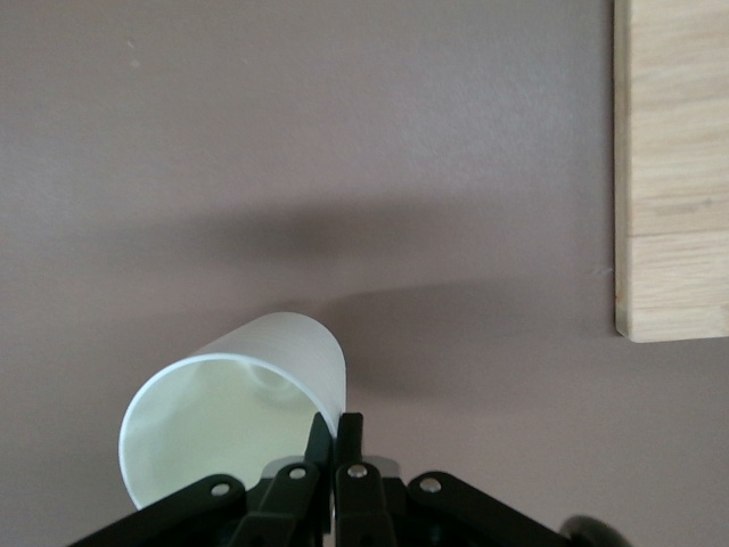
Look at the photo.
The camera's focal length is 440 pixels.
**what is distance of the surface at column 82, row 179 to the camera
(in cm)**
24.3

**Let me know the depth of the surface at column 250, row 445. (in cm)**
20.1

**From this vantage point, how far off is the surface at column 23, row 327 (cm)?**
26.7

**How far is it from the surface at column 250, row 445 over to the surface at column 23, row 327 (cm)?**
17.6

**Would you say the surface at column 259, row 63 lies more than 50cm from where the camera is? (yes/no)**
no

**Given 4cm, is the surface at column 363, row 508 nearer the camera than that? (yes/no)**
no

